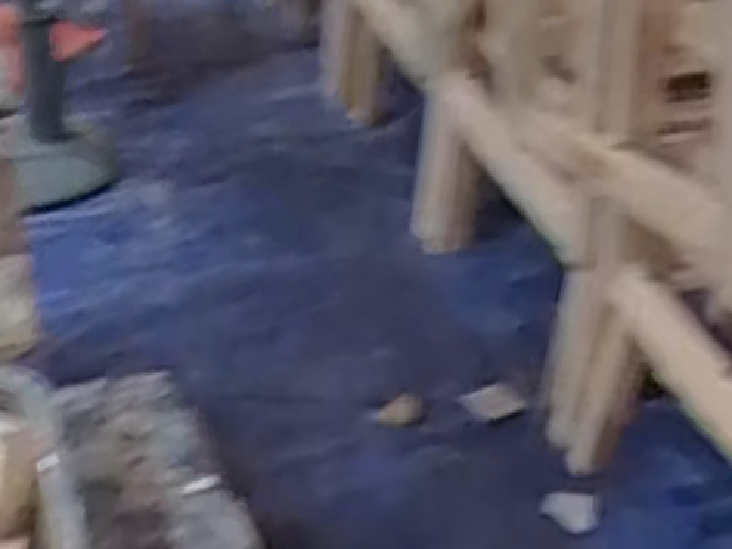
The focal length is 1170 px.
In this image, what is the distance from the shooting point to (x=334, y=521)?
1633mm

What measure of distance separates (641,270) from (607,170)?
0.504 feet

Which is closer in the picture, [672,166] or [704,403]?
[672,166]

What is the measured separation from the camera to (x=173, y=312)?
1971 mm

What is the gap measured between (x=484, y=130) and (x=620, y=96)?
0.343 m

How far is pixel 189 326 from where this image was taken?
193.9cm

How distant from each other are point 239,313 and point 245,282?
0.226 ft

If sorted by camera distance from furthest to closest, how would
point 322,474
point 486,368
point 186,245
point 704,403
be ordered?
1. point 186,245
2. point 486,368
3. point 322,474
4. point 704,403

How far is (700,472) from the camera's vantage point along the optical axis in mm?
1737

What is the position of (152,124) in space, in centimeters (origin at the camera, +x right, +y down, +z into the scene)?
(-42.6, -30.0, 230.7)

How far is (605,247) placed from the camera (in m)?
1.183

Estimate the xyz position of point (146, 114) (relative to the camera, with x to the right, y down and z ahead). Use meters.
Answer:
(-0.438, -0.321, 2.305)

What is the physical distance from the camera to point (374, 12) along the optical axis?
1827 mm

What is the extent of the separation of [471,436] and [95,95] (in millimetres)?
1002

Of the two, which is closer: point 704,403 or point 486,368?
point 704,403

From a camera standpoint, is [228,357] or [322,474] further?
[228,357]

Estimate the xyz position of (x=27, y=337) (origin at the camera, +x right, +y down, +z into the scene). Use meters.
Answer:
(-0.289, 0.055, 0.978)

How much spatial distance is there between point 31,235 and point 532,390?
867mm

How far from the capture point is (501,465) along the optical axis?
5.751ft

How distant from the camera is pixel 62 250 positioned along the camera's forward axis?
1979 mm

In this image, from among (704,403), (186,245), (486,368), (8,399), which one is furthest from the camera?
(186,245)

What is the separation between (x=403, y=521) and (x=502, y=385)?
1.013 feet

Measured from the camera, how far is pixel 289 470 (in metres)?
1.679
